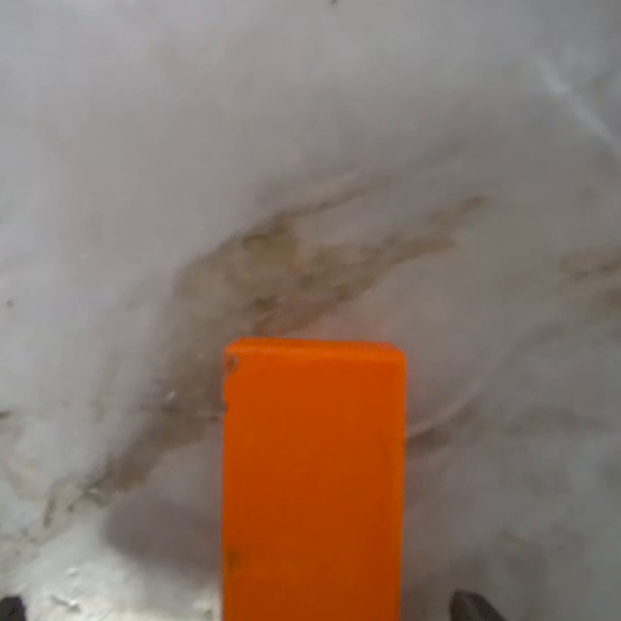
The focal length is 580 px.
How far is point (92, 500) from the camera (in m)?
0.113
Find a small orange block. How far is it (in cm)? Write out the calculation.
Pixel: (308, 498)
Edge pixels: (221, 577), (399, 580)
Size in the image = √((399 - 221)² + (580 - 577)²) = 178 px
Real size ≈ 2.8 cm
Distance from the camera = focal length · real size / size in the image = 580 · 2.8 / 178 = 9.1 cm
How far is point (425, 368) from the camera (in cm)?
10.3
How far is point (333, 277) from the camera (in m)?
0.104
